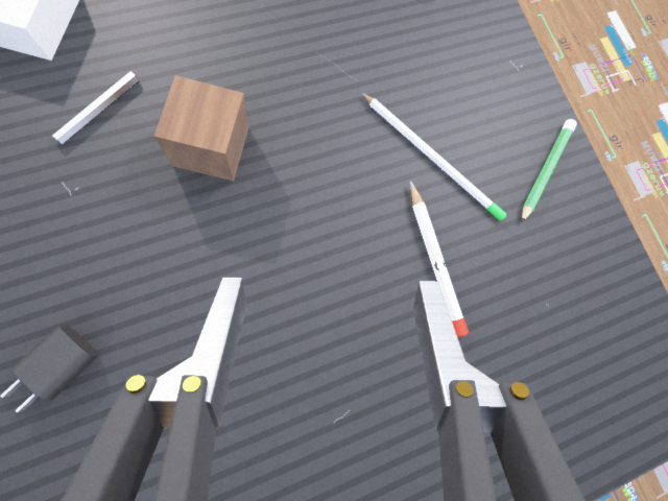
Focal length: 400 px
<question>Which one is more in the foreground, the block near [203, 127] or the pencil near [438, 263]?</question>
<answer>The block</answer>
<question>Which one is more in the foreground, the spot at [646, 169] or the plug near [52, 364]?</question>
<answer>The plug near [52, 364]</answer>
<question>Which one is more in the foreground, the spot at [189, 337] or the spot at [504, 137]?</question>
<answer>The spot at [189, 337]</answer>
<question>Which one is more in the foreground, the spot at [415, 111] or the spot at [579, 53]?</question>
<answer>The spot at [415, 111]</answer>
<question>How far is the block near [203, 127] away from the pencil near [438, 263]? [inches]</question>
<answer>7.3 inches</answer>
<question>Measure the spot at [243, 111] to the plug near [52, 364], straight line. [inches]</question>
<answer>7.8 inches</answer>
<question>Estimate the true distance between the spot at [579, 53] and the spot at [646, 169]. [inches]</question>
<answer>16.9 inches</answer>
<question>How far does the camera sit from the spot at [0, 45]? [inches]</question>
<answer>11.6 inches</answer>
